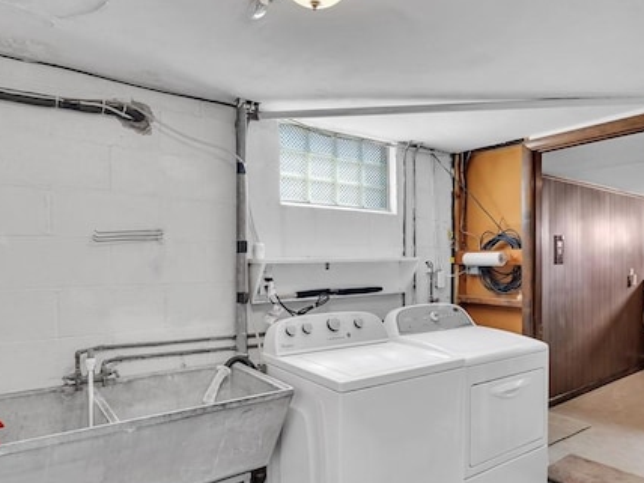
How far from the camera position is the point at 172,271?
7.67ft

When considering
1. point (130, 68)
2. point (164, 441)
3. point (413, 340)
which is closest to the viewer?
point (164, 441)

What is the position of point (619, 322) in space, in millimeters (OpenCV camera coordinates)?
(3267, 891, 4652)

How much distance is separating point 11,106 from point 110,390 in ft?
4.05

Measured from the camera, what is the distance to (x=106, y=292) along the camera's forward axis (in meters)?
2.17

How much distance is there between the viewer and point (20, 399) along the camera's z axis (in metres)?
1.95

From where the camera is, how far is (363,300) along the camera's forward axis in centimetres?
297

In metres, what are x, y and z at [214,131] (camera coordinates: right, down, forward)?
(-0.54, -0.56, 2.49)

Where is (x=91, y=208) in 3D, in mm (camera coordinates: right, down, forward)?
(-1000, -140, 2158)

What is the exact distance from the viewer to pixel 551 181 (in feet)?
12.2

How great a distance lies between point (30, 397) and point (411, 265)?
2219 mm

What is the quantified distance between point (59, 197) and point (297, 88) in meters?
1.13

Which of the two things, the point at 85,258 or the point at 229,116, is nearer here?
the point at 85,258

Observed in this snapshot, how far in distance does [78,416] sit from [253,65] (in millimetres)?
1658

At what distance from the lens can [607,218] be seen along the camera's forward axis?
4437 millimetres

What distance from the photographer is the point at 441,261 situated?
3421 mm

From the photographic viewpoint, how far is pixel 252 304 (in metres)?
2.54

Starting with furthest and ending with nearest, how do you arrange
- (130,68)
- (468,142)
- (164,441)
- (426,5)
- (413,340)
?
(468,142) → (413,340) → (130,68) → (164,441) → (426,5)

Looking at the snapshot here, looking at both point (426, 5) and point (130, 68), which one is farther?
point (130, 68)

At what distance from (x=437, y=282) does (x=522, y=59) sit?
187cm

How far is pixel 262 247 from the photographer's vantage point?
2.52m

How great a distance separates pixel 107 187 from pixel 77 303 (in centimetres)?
53
